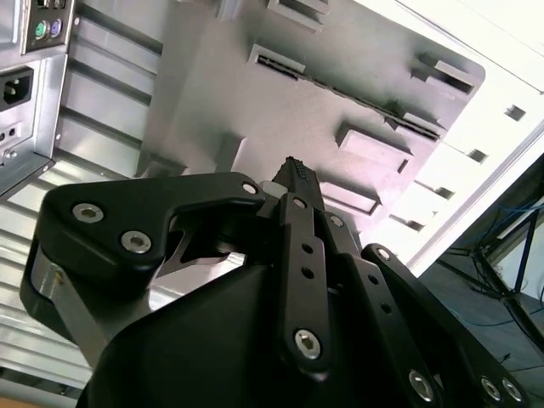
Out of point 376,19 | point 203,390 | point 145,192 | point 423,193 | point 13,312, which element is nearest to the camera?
point 203,390

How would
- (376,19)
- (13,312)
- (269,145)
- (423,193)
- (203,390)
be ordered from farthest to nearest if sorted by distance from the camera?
(13,312) → (423,193) → (269,145) → (376,19) → (203,390)

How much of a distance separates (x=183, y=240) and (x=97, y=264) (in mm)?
33

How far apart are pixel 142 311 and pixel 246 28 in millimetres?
204

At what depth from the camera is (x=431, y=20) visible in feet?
0.725

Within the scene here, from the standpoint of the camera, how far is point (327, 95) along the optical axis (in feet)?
0.799

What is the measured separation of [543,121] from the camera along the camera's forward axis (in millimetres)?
254

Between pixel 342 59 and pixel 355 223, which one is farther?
pixel 355 223

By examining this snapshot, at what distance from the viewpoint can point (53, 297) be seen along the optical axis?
0.263ft

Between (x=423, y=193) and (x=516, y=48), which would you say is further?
(x=423, y=193)

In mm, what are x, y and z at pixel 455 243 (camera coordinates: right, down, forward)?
(708, 162, 1285)

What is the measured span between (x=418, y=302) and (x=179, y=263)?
75 mm

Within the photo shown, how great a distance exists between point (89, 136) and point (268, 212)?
0.728ft

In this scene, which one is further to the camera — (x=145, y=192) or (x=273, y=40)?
(x=273, y=40)

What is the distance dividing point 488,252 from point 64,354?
4.551ft

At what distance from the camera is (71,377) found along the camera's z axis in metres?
0.468

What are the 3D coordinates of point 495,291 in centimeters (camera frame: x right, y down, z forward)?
(73.9, 29.5, 109.4)

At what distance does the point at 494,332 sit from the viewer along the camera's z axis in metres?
1.715

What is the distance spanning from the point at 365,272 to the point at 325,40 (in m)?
0.180

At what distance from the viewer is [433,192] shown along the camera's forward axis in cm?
29.0

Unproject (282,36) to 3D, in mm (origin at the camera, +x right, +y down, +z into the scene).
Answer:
(8, -110, 224)

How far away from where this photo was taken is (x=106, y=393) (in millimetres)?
51

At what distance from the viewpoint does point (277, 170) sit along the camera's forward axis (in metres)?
0.276
